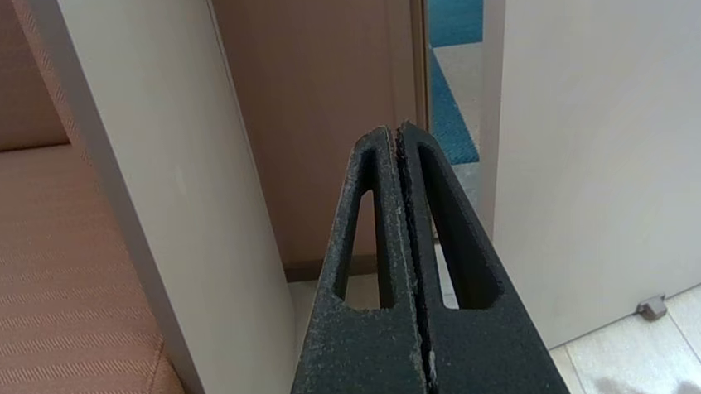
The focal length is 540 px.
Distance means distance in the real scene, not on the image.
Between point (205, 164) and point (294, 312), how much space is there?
531mm

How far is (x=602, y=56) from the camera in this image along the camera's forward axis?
0.58m

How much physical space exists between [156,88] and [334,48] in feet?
1.31

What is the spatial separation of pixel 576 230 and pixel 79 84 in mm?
629

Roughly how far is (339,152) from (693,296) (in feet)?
2.17

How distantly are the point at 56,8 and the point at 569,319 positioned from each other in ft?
2.69

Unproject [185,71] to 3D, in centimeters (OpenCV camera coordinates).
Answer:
(-17.8, -13.4, 56.9)

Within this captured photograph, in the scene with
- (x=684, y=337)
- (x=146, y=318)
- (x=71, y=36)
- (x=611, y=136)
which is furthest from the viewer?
(x=684, y=337)

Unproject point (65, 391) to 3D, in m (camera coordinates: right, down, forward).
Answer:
(-0.237, 0.161, 0.451)

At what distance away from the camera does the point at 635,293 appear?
893 mm

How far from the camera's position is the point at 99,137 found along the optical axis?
0.38 m

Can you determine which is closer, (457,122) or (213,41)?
(213,41)

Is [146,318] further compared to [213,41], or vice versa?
[213,41]

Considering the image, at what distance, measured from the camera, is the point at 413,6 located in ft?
2.46

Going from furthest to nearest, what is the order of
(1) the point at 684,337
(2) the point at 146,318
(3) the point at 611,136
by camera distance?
(1) the point at 684,337
(3) the point at 611,136
(2) the point at 146,318

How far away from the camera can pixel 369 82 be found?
0.89 meters

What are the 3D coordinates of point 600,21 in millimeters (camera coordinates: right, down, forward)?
(258, -182, 554)

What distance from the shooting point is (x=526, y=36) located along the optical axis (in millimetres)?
542

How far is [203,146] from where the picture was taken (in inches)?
23.66

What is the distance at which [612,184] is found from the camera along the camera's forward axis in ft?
2.32

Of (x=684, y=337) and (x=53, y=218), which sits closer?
(x=53, y=218)

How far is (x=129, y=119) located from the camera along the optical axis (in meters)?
0.42

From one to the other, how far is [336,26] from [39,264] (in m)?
0.51
